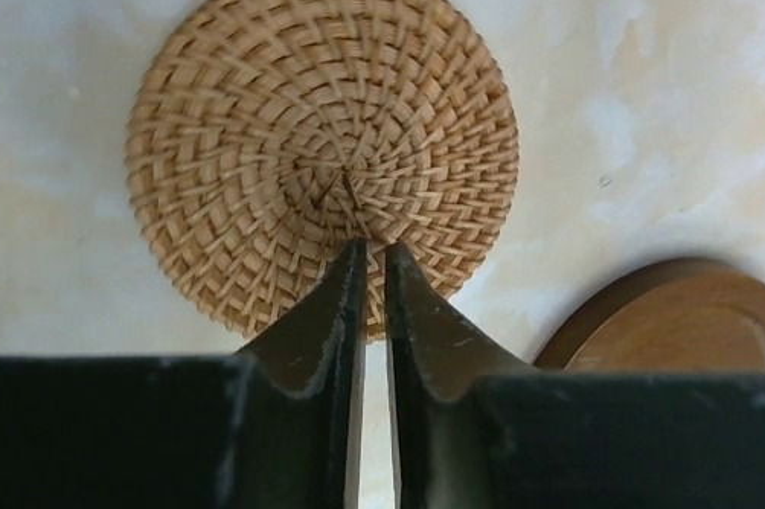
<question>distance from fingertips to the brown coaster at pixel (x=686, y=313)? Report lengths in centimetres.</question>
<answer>Close to 11.0 cm.</answer>
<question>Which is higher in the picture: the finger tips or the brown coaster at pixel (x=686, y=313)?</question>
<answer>The finger tips are higher in the picture.</answer>
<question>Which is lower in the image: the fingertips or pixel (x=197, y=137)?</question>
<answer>In the image, the fingertips appear lower than pixel (x=197, y=137).</answer>
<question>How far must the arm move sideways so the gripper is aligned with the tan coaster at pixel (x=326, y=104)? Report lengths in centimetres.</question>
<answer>Best guess: 1.2 cm to the left.</answer>
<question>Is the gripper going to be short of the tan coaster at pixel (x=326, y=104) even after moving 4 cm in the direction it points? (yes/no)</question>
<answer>no</answer>
